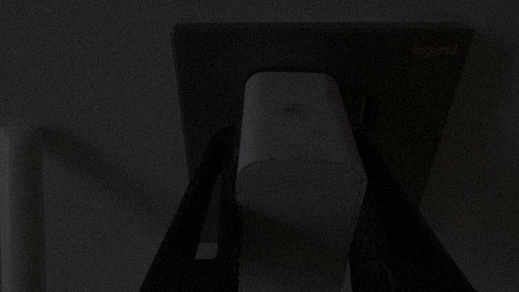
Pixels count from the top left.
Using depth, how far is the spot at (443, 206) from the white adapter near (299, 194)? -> 95mm.
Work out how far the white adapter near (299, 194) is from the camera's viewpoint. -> 95mm.
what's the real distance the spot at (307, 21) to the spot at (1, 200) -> 126mm.
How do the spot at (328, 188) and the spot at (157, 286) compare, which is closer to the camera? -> The spot at (157, 286).
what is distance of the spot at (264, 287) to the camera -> 113mm.
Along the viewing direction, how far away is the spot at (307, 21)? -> 123mm.
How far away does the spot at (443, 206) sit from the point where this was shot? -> 163mm.
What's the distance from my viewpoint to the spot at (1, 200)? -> 145mm.
